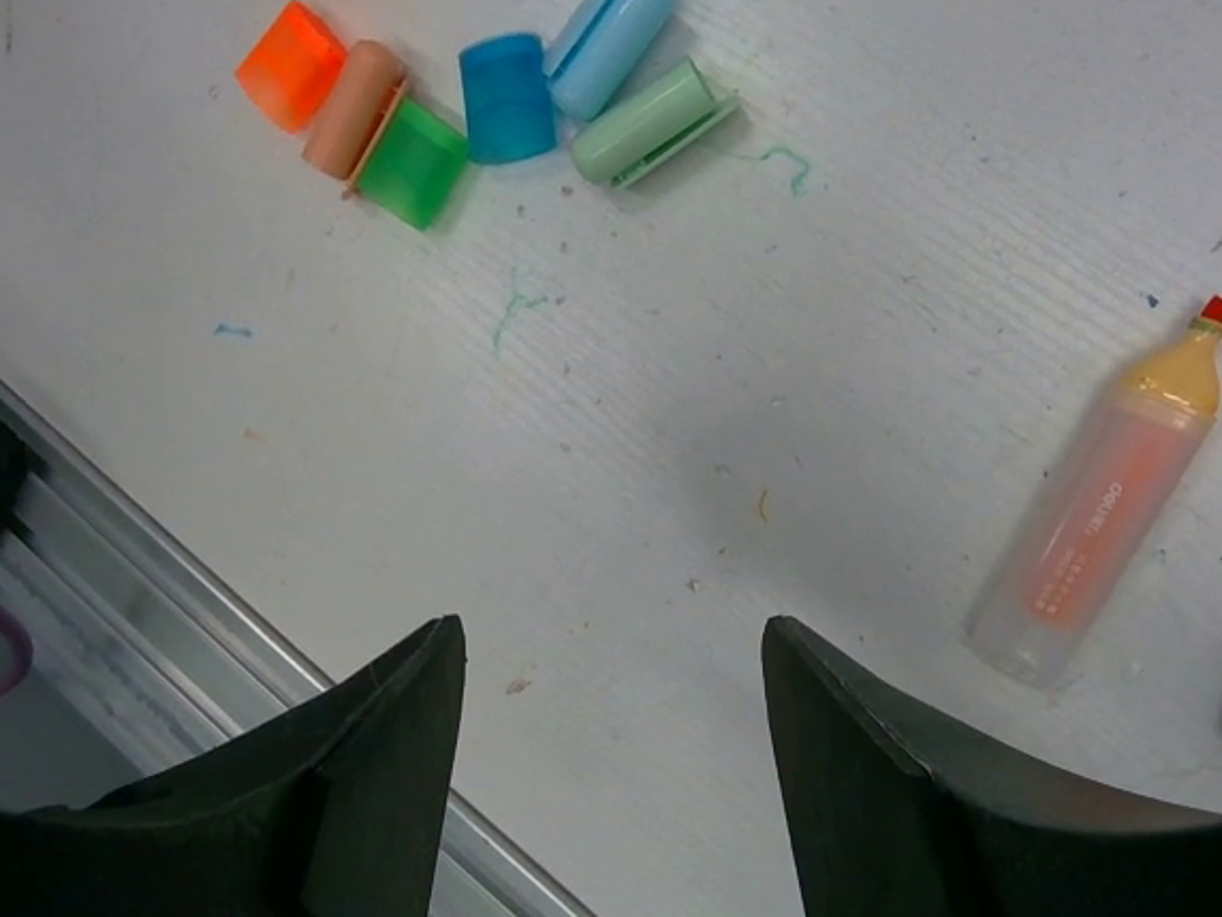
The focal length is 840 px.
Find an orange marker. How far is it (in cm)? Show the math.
Position in the image: (1064, 565)
Opposite edges: (1071, 459), (1157, 512)
Apparent span = sqrt((1157 - 1071)**2 + (512 - 459)**2) = 101 px
Physical span ~ 2.4 cm
Distance from the camera = focal length * physical span / apparent span = 840 * 2.4 / 101 = 20.0 cm
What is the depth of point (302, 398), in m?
0.288
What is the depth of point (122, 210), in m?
0.302
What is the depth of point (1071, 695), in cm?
22.2
